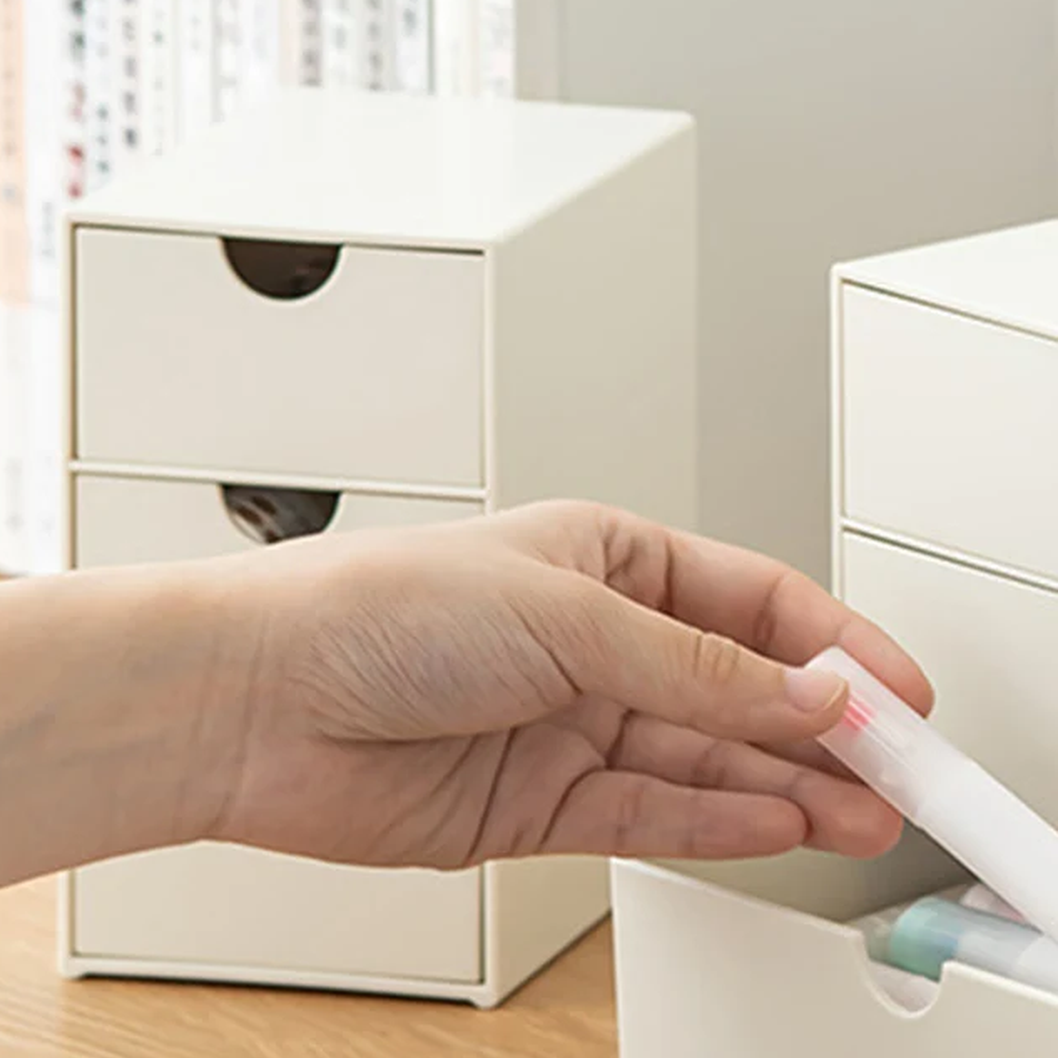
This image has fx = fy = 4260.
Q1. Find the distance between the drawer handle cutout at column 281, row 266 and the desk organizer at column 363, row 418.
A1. 6.4 centimetres

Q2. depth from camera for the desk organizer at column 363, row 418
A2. 91.5 centimetres

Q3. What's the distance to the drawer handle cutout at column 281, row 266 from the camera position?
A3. 96.4 centimetres

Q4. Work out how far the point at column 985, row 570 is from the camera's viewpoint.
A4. 83.3 centimetres

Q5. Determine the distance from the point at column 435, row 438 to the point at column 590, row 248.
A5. 6.3 centimetres

